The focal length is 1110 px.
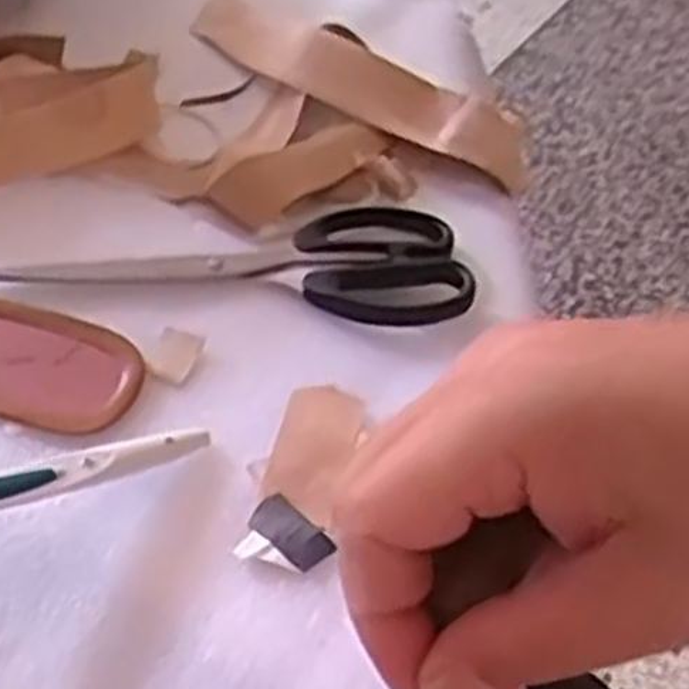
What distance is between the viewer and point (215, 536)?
1.263 ft

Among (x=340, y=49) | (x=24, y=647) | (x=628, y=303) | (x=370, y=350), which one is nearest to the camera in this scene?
(x=24, y=647)

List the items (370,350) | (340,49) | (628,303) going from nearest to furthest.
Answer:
(370,350) < (340,49) < (628,303)

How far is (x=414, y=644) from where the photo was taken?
0.830ft

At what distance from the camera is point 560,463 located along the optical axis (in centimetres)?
23.3

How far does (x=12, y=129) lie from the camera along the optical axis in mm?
495

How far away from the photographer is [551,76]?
1.725 metres

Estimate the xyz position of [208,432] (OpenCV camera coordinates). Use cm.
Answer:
(-5.2, 3.3, 41.4)

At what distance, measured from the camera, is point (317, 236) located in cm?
49.1

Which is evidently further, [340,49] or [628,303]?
[628,303]

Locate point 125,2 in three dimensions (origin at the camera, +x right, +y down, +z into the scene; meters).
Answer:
(-0.120, -0.181, 0.622)

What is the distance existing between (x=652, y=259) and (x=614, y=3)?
1.718 feet

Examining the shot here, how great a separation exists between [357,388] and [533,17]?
1.596 meters

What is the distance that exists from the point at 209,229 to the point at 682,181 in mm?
1236

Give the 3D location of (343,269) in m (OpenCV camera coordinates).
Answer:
(-0.002, -0.030, 0.480)

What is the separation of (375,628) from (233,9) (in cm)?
42.2

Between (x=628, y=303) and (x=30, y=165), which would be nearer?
(x=30, y=165)

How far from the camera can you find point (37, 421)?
411 mm

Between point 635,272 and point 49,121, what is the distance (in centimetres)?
112.8

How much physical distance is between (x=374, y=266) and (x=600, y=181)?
1140 mm

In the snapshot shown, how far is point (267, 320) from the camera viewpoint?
0.462 m

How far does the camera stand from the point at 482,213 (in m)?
0.531
